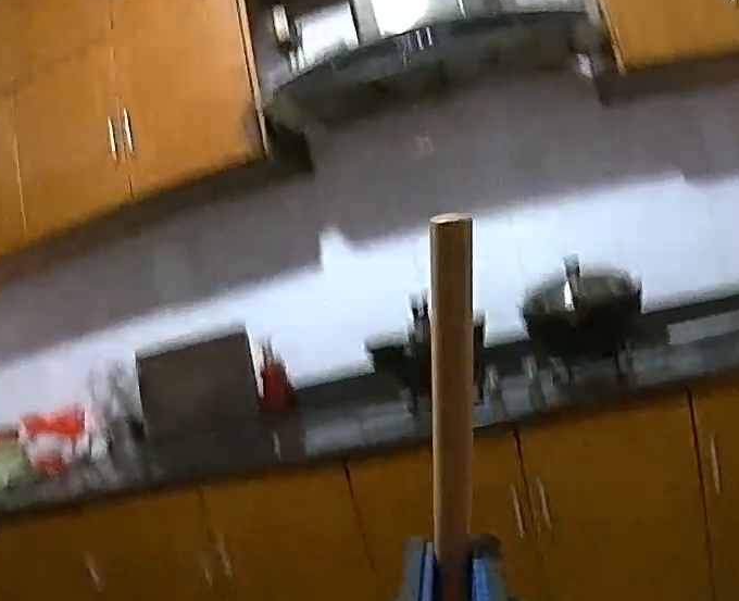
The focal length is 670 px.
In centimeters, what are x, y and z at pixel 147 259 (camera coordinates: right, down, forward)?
(-76.2, -15.4, 221.7)

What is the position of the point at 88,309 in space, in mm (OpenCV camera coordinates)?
(-1016, 7, 2279)

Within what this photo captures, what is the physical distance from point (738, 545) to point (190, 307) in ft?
5.771

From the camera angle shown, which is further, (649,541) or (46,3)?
(46,3)

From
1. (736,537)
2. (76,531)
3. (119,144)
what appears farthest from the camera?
(119,144)

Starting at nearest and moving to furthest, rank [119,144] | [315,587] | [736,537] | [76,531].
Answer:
[736,537] < [315,587] < [76,531] < [119,144]

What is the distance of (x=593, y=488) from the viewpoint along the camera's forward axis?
133.4 cm

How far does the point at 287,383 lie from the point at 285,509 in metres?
0.595

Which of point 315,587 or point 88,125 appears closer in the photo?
point 315,587

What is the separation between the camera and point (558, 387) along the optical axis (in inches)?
56.55

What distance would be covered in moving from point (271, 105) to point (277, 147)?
137 mm

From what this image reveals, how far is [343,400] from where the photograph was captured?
6.495 ft

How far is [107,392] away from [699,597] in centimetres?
188.2

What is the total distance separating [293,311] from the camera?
2.086 m

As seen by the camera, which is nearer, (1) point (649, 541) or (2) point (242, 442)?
(1) point (649, 541)

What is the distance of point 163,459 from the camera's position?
1791mm

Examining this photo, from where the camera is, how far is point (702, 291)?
179.9cm

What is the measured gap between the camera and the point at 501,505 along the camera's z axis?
137.9 cm

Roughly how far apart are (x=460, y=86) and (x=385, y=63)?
0.378m

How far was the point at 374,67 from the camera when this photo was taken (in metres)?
1.584

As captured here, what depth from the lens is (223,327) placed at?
214.4 cm

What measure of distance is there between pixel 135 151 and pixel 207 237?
1.465ft

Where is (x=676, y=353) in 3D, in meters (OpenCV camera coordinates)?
(0.722, 0.114, 1.466)
